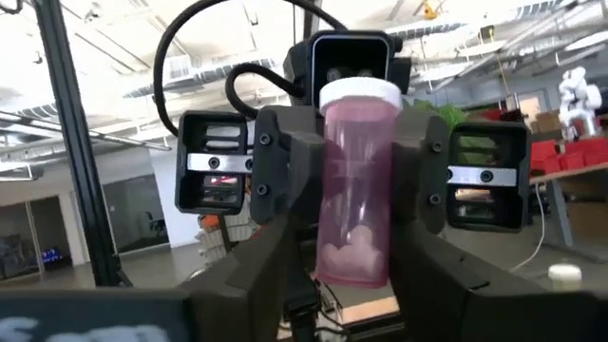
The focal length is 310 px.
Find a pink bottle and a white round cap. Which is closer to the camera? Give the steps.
Pink bottle: at (359, 99), depth ≈ 9.8 cm
White round cap: at (562, 271), depth ≈ 33.0 cm
Depths: 9.8 < 33.0
Closer to the camera: pink bottle
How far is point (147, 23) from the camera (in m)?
3.273
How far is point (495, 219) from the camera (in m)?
0.160
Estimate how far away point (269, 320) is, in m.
0.073
